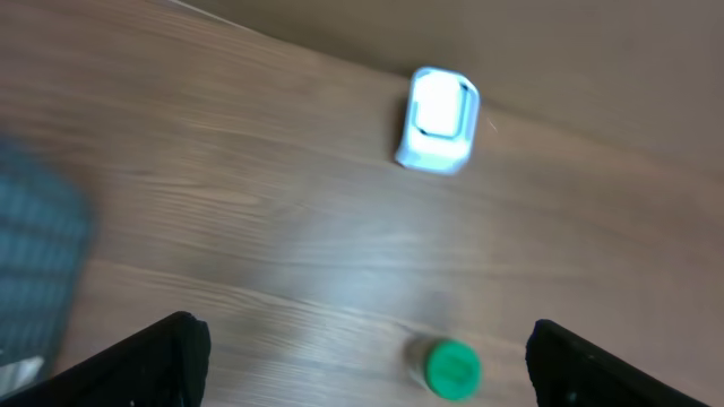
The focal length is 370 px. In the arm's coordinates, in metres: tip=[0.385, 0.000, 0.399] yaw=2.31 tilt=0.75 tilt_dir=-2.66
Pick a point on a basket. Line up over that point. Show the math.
Basket: pixel (33, 266)
Where the gripper would land: (289, 308)
Gap right in the image ≈ -0.237 m
Gap up in the image ≈ 0.036 m
Image right, in the arm's axes = (cos(yaw), sin(yaw)) = (cos(2.31), sin(2.31)) = (-0.674, 0.739)
Image up, in the arm's axes = (-sin(yaw), cos(yaw)) = (-0.739, -0.674)
Move = gap right × image right + gap up × image up = -0.237 × (-0.674, 0.739) + 0.036 × (-0.739, -0.674) = (0.133, -0.199) m
New position = tip + move = (0.385, 0.000) + (0.133, -0.199) = (0.518, -0.199) m
Length of the move = √(0.133² + (-0.199)²) = 0.239 m
Lined up to begin with (within 0.02 m)? 0.239 ≥ 0.02, so no
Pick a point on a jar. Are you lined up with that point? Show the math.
Jar: pixel (454, 370)
Where the gripper would land: (289, 308)
Gap right in the image ≈ 0.186 m
Gap up in the image ≈ -0.067 m
Image right, in the arm's axes = (cos(yaw), sin(yaw)) = (cos(2.31), sin(2.31)) = (-0.674, 0.739)
Image up, in the arm's axes = (-sin(yaw), cos(yaw)) = (-0.739, -0.674)
Move = gap right × image right + gap up × image up = 0.186 × (-0.674, 0.739) + (-0.067) × (-0.739, -0.674) = (-0.076, 0.183) m
New position = tip + move = (0.385, 0.000) + (-0.076, 0.183) = (0.309, 0.183) m
Length of the move = √((-0.076)² + 0.183²) = 0.198 m
Lined up (within 0.02 m)? 0.198 ≥ 0.02, so no
